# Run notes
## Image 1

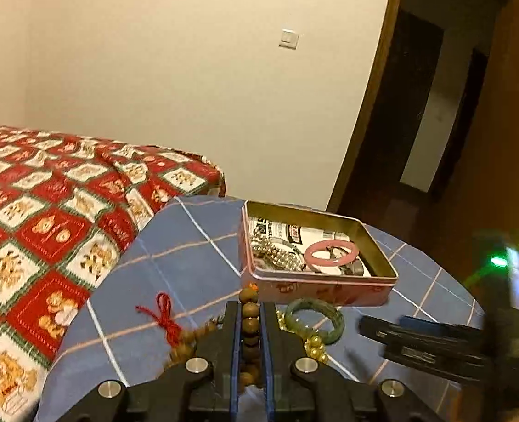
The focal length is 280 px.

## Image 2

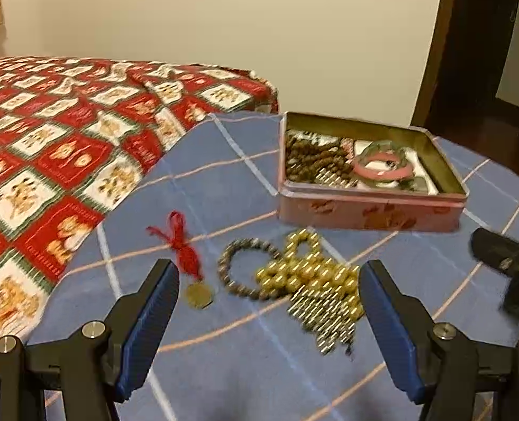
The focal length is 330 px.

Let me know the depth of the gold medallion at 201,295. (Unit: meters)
0.25 metres
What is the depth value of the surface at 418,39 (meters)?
1.15 metres
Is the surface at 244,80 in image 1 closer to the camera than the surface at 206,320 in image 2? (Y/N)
N
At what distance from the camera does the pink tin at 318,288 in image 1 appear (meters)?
0.31 metres
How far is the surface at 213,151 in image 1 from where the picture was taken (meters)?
1.56 metres
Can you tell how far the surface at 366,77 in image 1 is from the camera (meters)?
1.27 metres
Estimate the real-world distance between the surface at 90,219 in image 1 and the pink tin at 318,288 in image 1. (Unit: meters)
0.32 metres
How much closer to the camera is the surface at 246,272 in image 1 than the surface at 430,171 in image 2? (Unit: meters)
0.07 metres
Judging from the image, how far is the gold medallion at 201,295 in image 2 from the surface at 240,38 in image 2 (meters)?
1.47 metres
